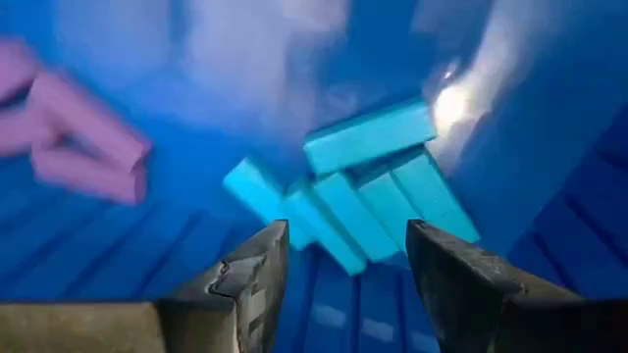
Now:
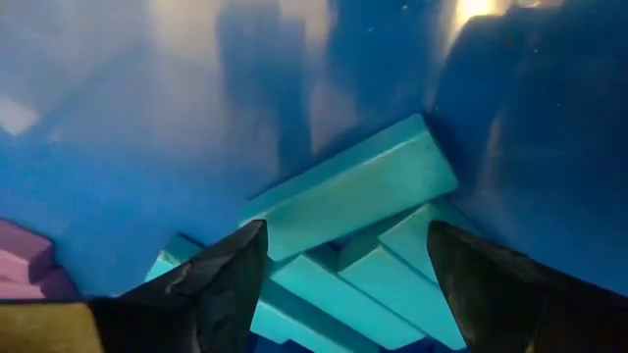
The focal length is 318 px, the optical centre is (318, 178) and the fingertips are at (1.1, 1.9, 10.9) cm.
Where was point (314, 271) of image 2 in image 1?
[341, 186]
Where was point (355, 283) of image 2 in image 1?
[367, 199]
